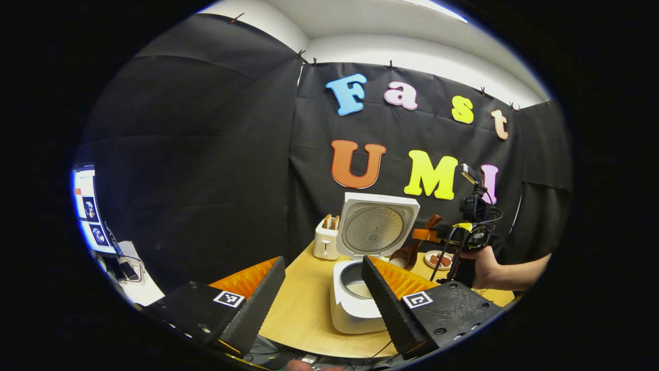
in the picture how much farther away the point at (312, 213) is than the point at (344, 279)
Measure in millimetres.
Approx. 559 mm
What's the distance to the point at (261, 198) from the camera position in millimetres?
Approx. 794 mm
Next: depth of the point at (347, 186) minus depth of the point at (378, 242). Measure in millimetres.
Approx. 443 mm
What's the depth to the point at (287, 131) in millimetres?
Approx. 861 mm
Depth estimate for the point at (366, 303), please. Measure in millimetres.
Approx. 276 mm
Estimate how far the point at (312, 213) lies from the point at (366, 303) in the physical scene. Measure in millimetres.
Approx. 705 mm
